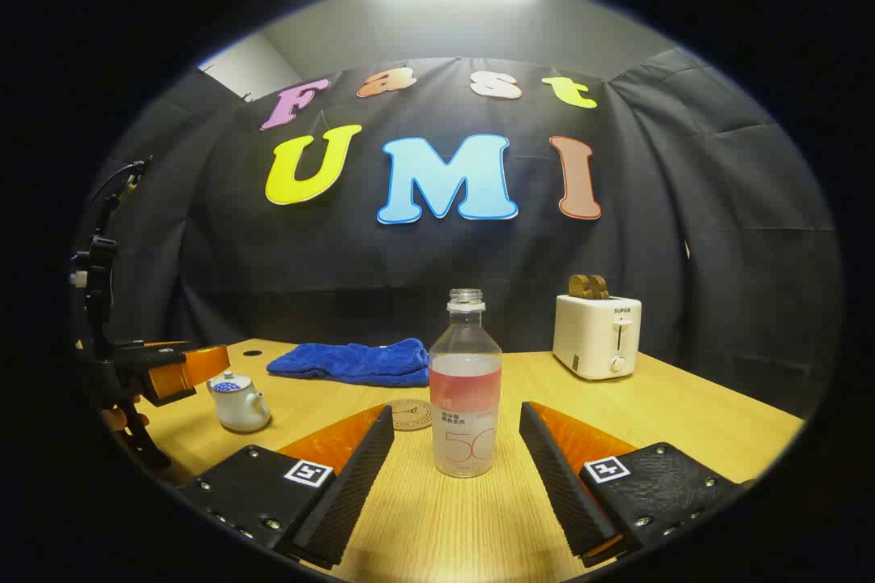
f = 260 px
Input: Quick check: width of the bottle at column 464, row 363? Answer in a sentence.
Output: The true width of the bottle at column 464, row 363 is 5.0 centimeters.
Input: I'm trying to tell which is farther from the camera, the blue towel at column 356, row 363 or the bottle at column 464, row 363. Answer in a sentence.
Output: Out of the blue towel at column 356, row 363 and the bottle at column 464, row 363, the one further from the camera is the blue towel.
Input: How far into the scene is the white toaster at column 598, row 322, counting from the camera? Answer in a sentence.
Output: The estimated depth of the white toaster at column 598, row 322 from the camera is 36.2 centimeters.
